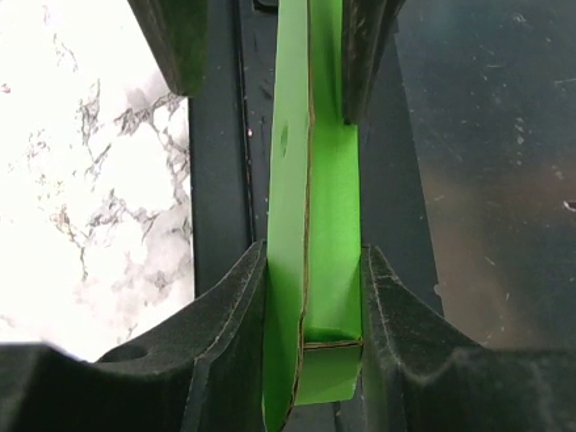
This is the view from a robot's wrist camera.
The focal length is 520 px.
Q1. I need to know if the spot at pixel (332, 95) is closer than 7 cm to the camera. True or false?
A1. False.

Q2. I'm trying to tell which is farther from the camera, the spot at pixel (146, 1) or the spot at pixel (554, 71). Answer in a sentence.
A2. Out of the spot at pixel (146, 1) and the spot at pixel (554, 71), the one further from the camera is the spot at pixel (554, 71).

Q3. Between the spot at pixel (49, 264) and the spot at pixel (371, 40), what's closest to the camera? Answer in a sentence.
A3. Comparing the spot at pixel (49, 264) and the spot at pixel (371, 40), the smaller distance from the camera belongs to the spot at pixel (371, 40).

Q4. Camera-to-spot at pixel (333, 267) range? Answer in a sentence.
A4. The distance between the lens and the spot at pixel (333, 267) is 12.4 cm.

